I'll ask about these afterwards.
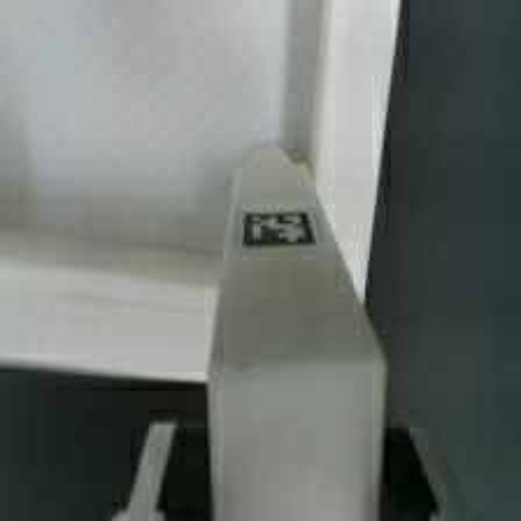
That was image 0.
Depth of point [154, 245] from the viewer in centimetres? Point [154, 245] appears at a camera distance of 19.4 cm.
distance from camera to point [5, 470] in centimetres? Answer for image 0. The scene depth at point [5, 470] is 21.7 cm.
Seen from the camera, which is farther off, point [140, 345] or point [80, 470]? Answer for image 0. Measured from the camera, the farther of point [140, 345] and point [80, 470] is point [80, 470].
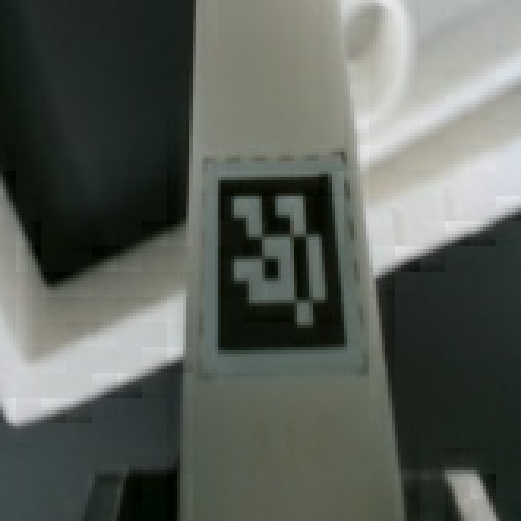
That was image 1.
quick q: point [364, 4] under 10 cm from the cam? No.
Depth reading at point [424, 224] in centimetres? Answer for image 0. Point [424, 224] sits 19.8 cm from the camera.
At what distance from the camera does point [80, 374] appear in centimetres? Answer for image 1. Measured from the camera, point [80, 374] is 23.2 cm away.
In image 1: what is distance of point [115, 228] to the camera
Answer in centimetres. Point [115, 228] appears at a camera distance of 24.0 cm.
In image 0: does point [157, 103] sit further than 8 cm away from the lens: Yes.
